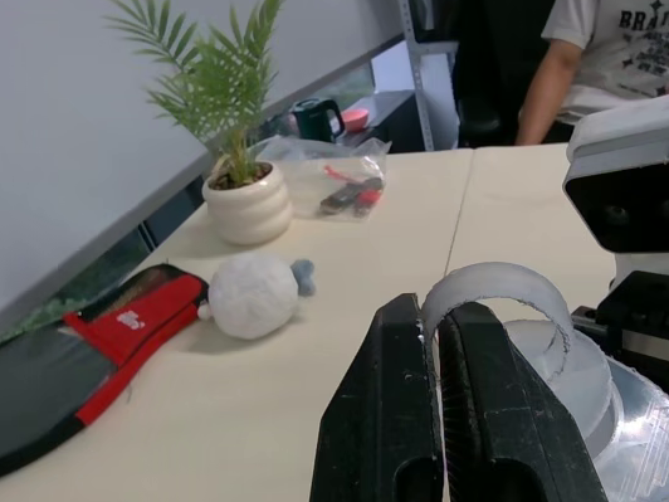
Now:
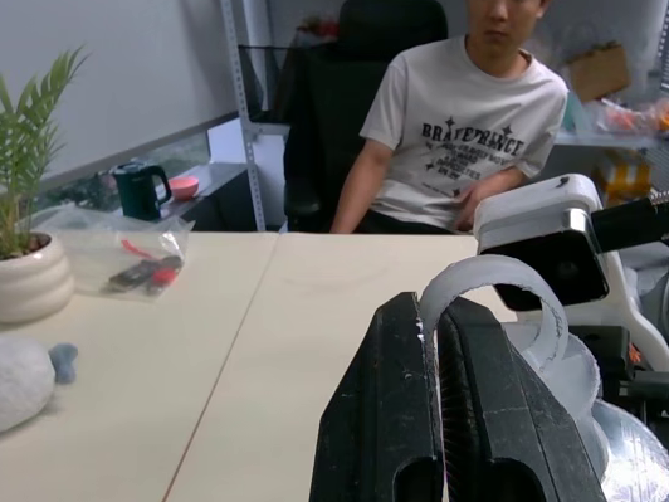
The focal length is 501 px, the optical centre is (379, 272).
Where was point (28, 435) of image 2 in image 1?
[282, 341]
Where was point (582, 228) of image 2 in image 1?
moved
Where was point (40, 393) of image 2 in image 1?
[289, 303]
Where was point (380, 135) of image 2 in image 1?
[567, 33]
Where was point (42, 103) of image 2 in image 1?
[261, 33]
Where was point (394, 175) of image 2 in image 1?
[582, 79]
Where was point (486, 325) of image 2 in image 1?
on the gripper
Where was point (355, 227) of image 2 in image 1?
[541, 141]
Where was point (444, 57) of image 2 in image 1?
out of view
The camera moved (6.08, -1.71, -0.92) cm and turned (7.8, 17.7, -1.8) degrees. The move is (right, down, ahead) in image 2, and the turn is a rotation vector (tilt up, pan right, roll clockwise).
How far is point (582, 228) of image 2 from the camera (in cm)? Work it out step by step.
In image 1: it moved, so can't triangulate
Depth ≈ 17.1 cm
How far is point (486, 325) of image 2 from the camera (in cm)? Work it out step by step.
In image 1: it moves with the camera, so can't triangulate
Depth ≈ 8.3 cm
